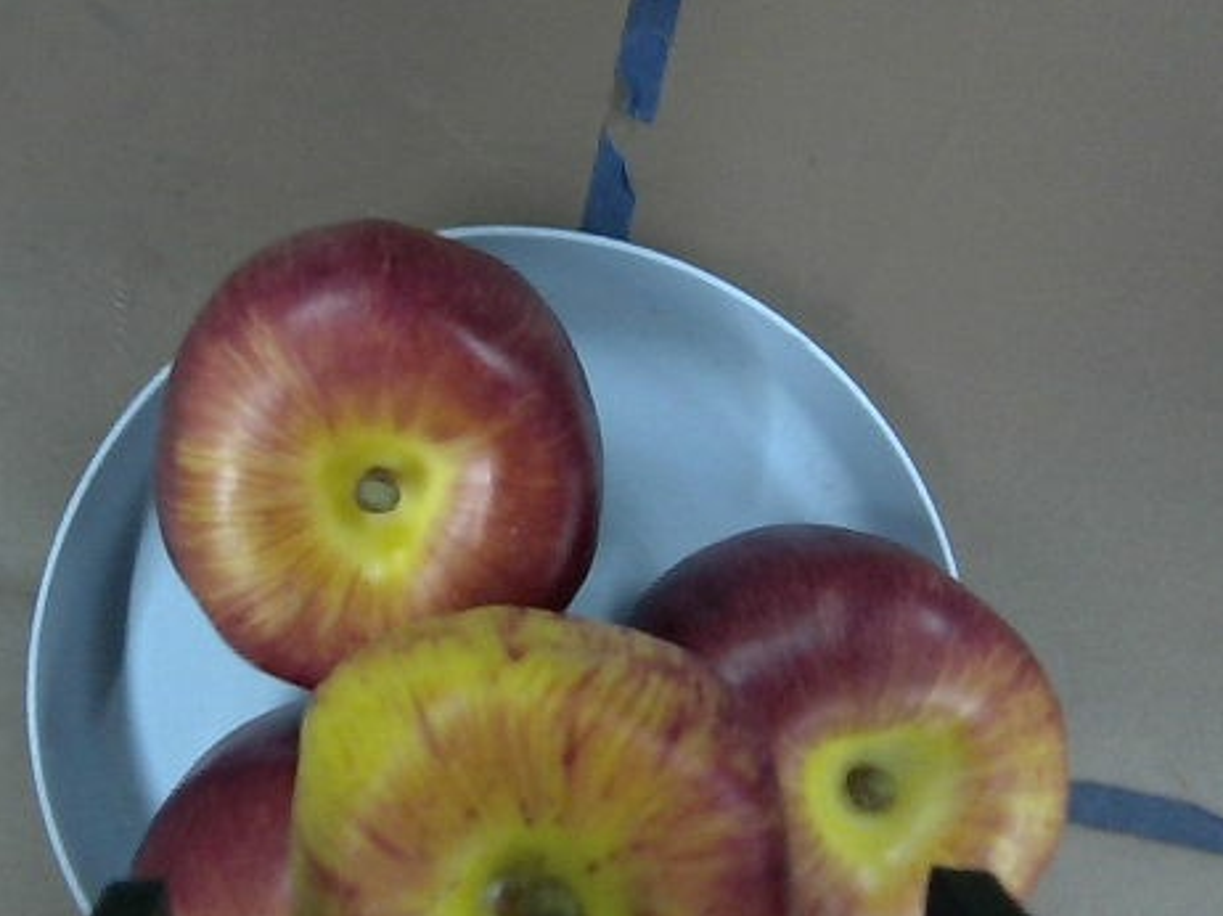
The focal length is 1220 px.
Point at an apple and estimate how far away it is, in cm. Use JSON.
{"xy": [522, 856], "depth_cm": 12.9}
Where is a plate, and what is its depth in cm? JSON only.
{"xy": [734, 377], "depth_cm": 23.9}
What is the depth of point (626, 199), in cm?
24.6
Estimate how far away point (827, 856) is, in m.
0.184
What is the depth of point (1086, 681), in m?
0.254
